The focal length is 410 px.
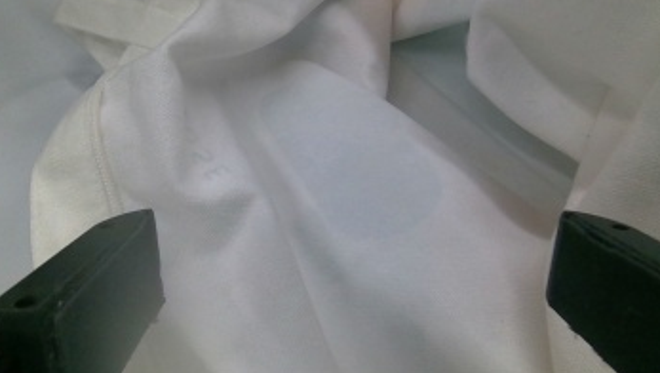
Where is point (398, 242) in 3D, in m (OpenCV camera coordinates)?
(0.027, 0.022, 0.165)

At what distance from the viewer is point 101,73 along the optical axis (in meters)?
0.263

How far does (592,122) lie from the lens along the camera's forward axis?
0.517ft

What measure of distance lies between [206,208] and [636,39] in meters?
0.146

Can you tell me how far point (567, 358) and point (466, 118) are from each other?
125mm

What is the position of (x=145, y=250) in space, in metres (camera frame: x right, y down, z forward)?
(-0.039, 0.013, 0.085)

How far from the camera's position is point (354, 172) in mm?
182

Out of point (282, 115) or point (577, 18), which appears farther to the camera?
point (282, 115)

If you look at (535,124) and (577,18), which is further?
(535,124)

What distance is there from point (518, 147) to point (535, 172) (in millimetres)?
15

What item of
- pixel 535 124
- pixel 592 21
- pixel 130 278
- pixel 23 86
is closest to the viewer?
pixel 130 278

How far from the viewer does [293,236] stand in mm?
172

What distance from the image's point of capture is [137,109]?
0.489 ft

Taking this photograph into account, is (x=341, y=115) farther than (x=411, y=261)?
Yes

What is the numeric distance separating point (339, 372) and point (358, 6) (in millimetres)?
174

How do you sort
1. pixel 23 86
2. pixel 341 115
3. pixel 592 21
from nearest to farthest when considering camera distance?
pixel 592 21 < pixel 341 115 < pixel 23 86

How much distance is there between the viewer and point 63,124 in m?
0.152

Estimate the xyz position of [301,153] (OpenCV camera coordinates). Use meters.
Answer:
(-0.013, -0.015, 0.190)

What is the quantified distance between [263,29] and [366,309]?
13.6 cm

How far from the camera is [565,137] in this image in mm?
164

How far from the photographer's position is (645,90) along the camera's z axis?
13.0 cm

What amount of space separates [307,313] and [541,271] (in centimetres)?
8.8

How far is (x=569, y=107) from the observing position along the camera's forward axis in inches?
6.31
